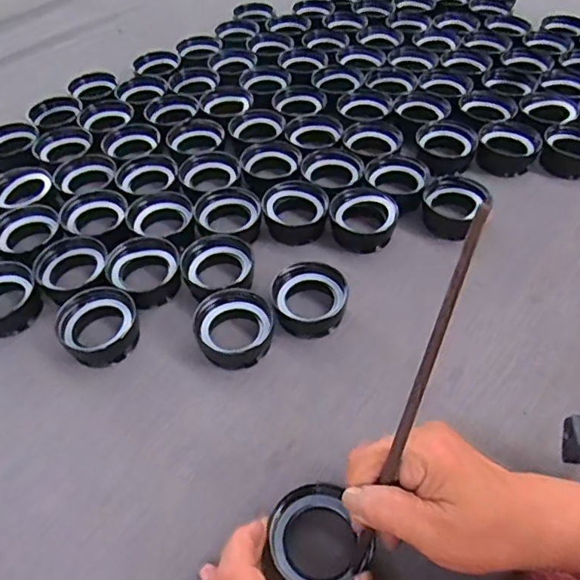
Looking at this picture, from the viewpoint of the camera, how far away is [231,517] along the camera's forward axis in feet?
1.25

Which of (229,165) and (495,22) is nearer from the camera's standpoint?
(229,165)

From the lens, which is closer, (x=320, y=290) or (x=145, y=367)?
(x=145, y=367)

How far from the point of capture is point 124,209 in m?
0.59

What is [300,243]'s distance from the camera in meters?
0.59

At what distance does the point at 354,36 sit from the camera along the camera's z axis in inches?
32.40

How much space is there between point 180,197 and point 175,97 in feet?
0.67

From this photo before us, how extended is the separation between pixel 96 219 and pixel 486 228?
429 millimetres

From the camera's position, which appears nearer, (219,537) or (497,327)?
(219,537)

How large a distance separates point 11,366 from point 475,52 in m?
0.71

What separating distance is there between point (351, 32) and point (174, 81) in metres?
0.29

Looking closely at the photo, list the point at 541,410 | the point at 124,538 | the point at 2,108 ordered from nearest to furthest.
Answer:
the point at 124,538 → the point at 541,410 → the point at 2,108

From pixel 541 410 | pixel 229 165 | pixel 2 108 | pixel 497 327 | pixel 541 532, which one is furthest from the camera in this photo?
pixel 2 108

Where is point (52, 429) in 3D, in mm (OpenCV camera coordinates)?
(-186, 109, 428)

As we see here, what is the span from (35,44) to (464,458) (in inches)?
37.59

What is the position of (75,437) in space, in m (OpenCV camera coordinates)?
(-0.166, 0.114, 0.423)

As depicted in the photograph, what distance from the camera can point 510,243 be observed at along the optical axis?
577 millimetres

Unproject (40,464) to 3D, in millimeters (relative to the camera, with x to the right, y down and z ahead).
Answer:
(-187, 131, 410)

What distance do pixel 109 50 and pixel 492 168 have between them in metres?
0.66

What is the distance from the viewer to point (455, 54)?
783 millimetres

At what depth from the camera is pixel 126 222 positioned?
0.56 m

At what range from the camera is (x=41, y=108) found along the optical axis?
70.1 centimetres

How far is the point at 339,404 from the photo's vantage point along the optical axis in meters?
0.45
